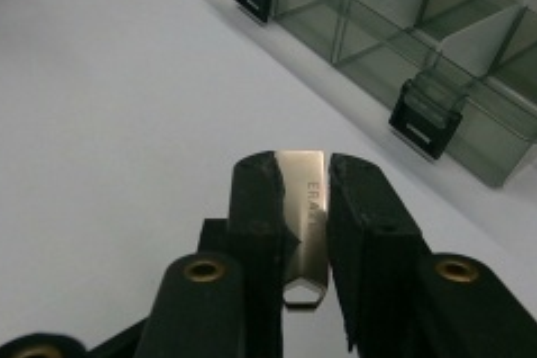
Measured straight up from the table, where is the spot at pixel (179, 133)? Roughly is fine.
0 inches

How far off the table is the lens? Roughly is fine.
6 inches

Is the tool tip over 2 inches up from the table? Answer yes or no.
yes

